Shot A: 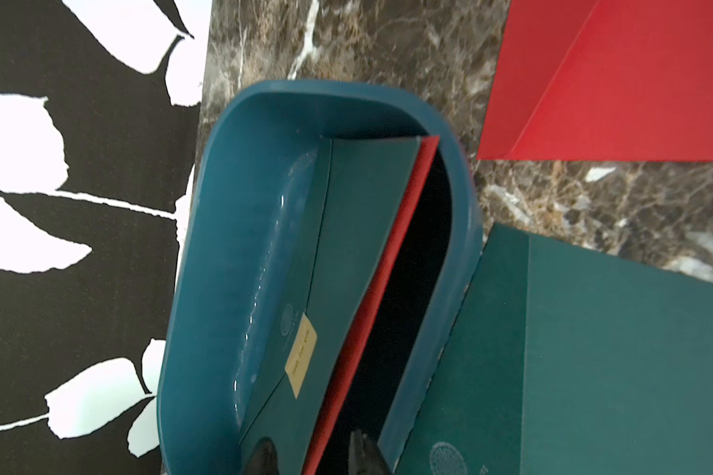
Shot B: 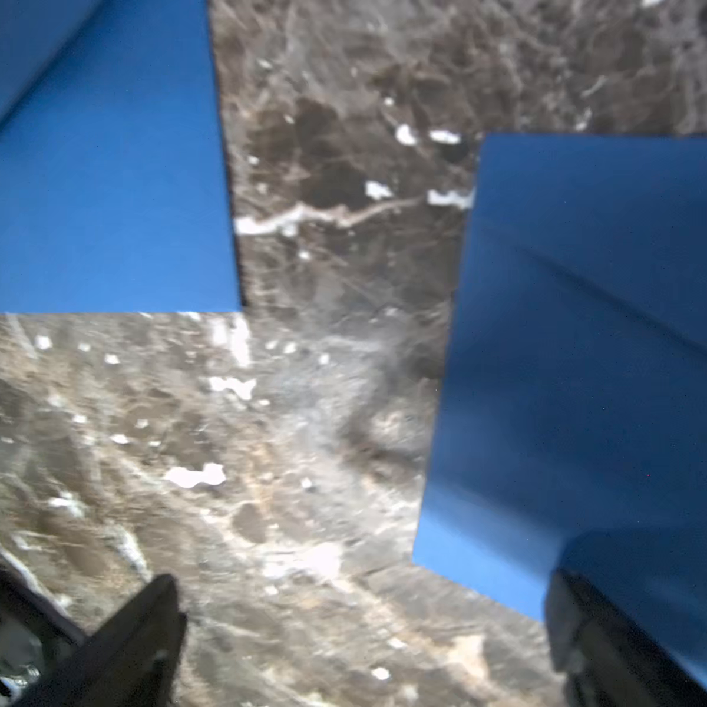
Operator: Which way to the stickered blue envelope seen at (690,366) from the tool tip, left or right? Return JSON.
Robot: {"estimate": "right"}
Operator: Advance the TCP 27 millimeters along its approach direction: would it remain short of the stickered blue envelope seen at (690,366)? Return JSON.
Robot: {"estimate": false}
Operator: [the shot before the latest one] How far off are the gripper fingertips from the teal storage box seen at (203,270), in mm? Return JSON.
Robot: {"estimate_mm": 151}
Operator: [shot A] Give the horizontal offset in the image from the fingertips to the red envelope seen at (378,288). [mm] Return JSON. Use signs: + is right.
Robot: {"right_mm": 23}
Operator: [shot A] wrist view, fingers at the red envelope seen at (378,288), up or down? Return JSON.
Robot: {"estimate": "up"}
